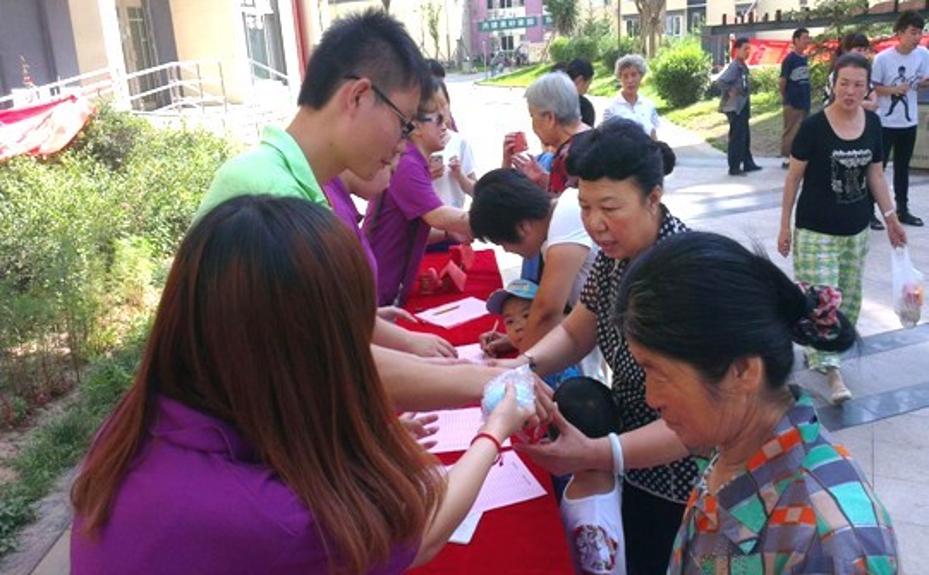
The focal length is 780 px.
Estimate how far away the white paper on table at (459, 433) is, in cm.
205.9
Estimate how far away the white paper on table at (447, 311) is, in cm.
308.4
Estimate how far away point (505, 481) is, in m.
1.753
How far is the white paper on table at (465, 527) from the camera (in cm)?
158.1
